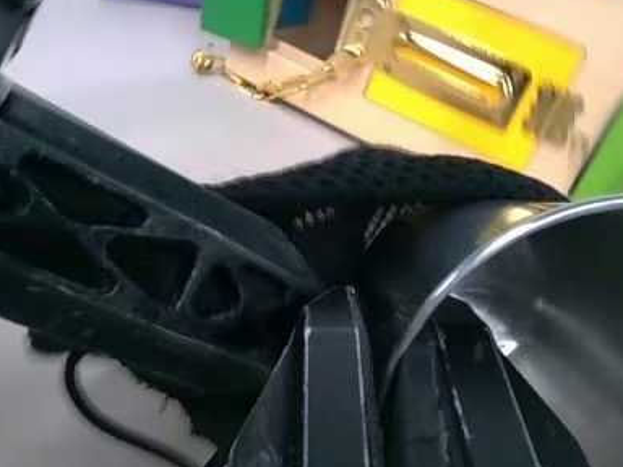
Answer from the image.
Query: How far back from the lens is the metal cup located at 599,370 in millimeters?
Result: Maybe 115 millimetres.
Query: Please tell me the depth of the spot at 469,355 as seen from the camera. Use millimeters.
Result: It's roughly 70 millimetres from the lens.
Query: how far away is the spot at 443,388 from the camera in this shot
Use millimeters.
Result: The camera is 68 millimetres from the spot at 443,388.
Query: Please report the distance between the lens and the spot at 211,326. Use millimeters.
Result: Estimated at 93 millimetres.
Query: Which is more close to camera, the spot at 252,247 or the spot at 302,119?
Result: The spot at 252,247 is in front.
Query: Which is at a greater distance from the camera, the spot at 610,73 or the spot at 398,381?
Result: Looks like the spot at 610,73.
Query: The metal cup located at 599,370 is how far from the spot at 610,73 in millimeters?
Result: Close to 225 millimetres.
